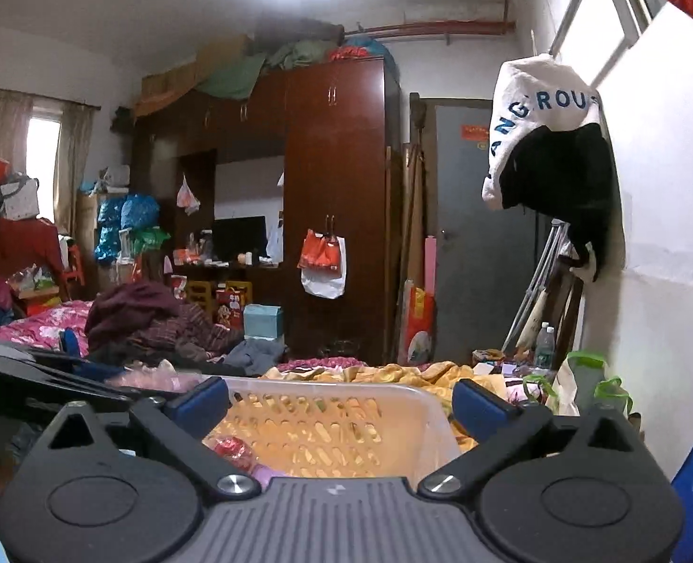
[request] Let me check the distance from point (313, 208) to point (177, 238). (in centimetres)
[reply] About 144.0 cm
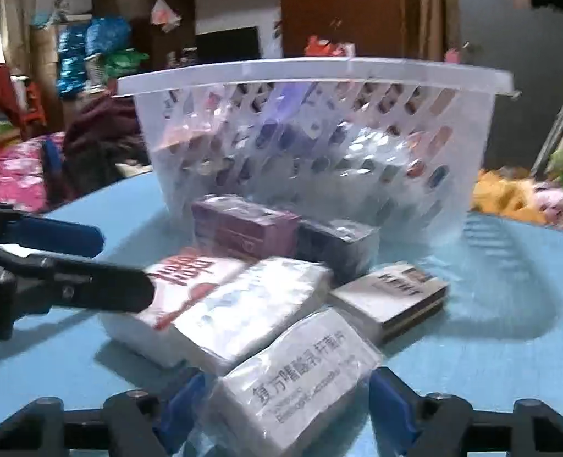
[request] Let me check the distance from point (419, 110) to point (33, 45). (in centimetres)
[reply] About 403.4 cm
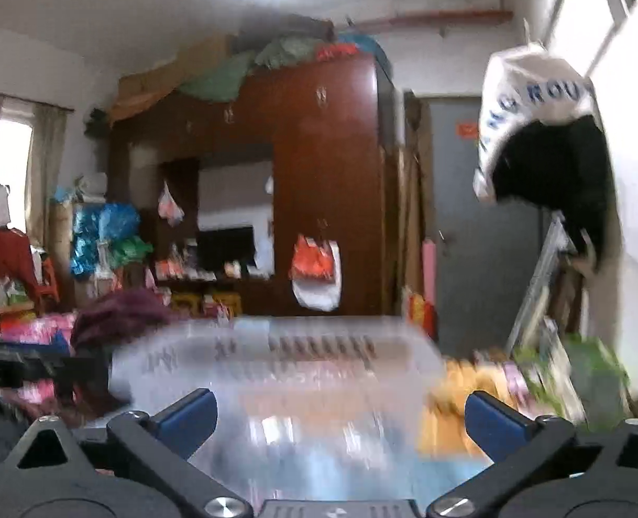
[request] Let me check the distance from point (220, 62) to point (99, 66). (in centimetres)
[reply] About 192.8 cm
